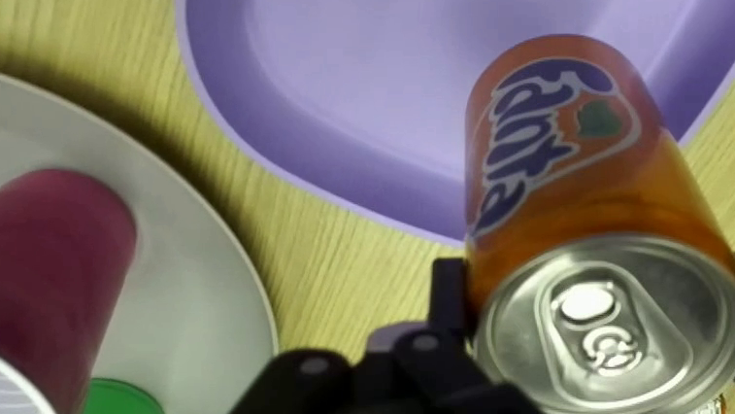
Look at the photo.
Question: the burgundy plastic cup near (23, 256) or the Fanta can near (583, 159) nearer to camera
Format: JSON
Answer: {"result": "Fanta can"}

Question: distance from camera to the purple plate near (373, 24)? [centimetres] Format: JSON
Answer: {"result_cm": 26.7}

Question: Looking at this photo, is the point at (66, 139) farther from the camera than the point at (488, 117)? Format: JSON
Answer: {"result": true}

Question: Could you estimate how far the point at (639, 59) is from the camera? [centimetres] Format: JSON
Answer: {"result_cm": 26.4}

